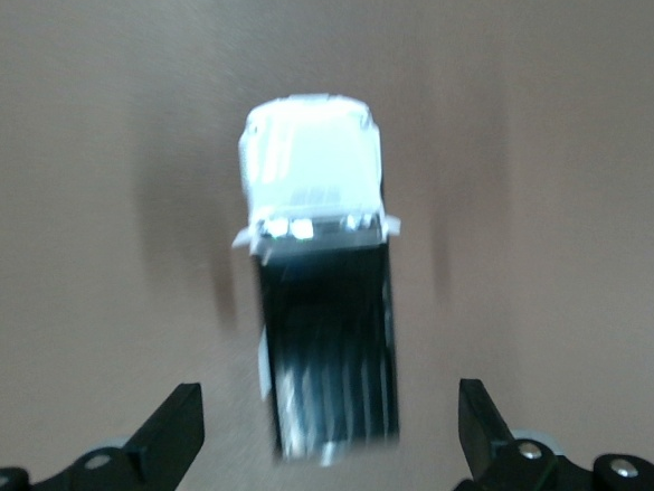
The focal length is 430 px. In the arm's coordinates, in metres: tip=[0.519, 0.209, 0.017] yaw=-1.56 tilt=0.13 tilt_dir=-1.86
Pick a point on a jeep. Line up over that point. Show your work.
Jeep: at (318, 279)
Spot straight below the gripper: (334, 391)
Gap right in the picture ≈ -0.004 m
Gap up in the picture ≈ 0.048 m
Picture right, in the arm's axes = (cos(yaw), sin(yaw)) = (cos(-1.56), sin(-1.56)) = (0.011, -1.000)
Picture up, in the arm's axes = (-sin(yaw), cos(yaw)) = (1.000, 0.011)
Move = gap right × picture right + gap up × picture up = -0.004 × (0.011, -1.000) + 0.048 × (1.000, 0.011) = (0.048, 0.005) m
Target = tip + move = (0.519, 0.209) + (0.048, 0.005) = (0.567, 0.214) m
Distance to move = √(0.048² + 0.005²) = 0.048 m
Lined up to begin with (within 0.02 m)? 0.048 ≥ 0.02, so no
